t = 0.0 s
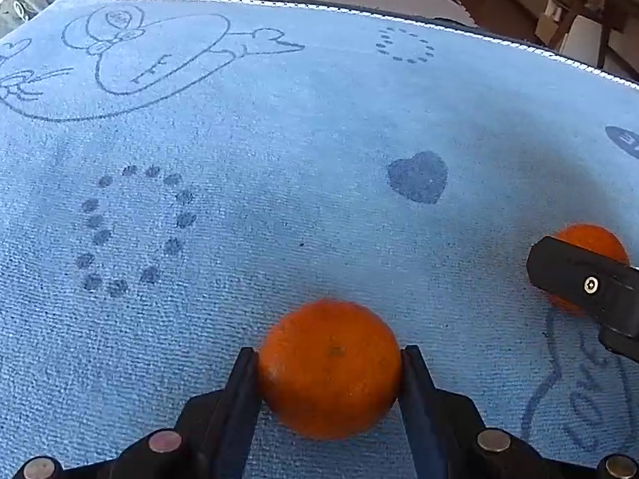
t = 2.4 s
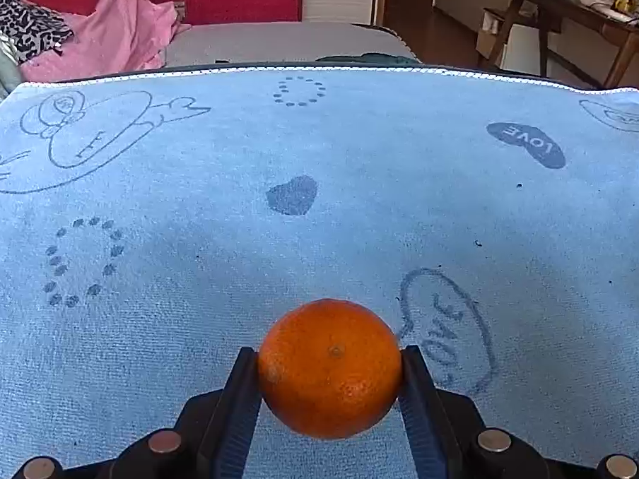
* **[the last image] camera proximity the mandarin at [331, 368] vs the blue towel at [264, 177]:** the mandarin
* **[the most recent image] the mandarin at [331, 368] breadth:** 0.037 m
